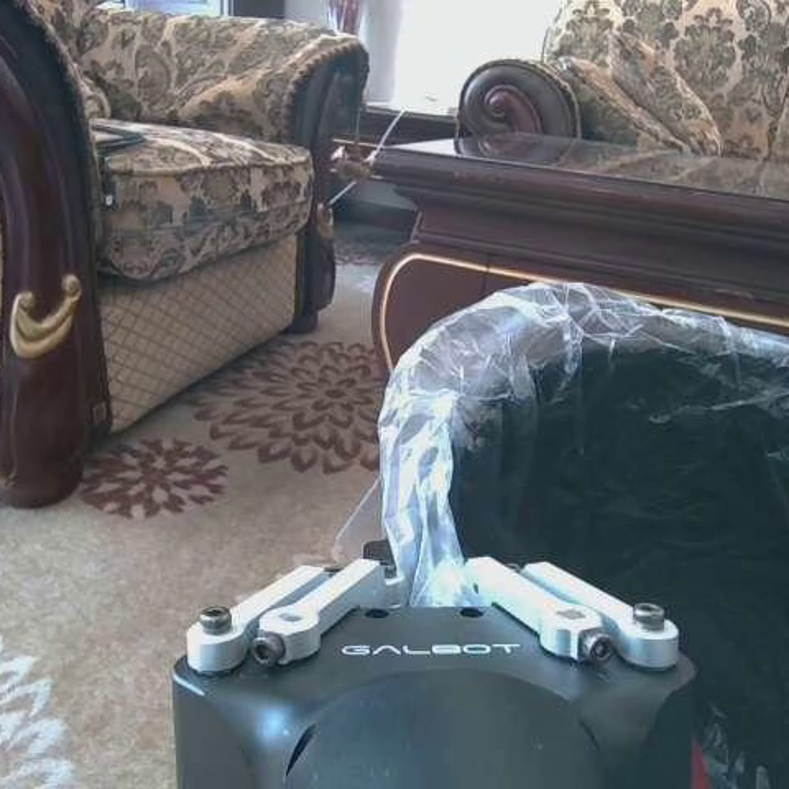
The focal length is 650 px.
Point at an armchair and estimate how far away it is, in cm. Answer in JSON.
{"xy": [94, 184], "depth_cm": 83.8}
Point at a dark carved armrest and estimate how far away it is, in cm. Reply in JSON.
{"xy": [510, 94], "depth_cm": 172.0}
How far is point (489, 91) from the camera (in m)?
1.740
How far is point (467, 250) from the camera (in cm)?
68.3
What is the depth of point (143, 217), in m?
0.898
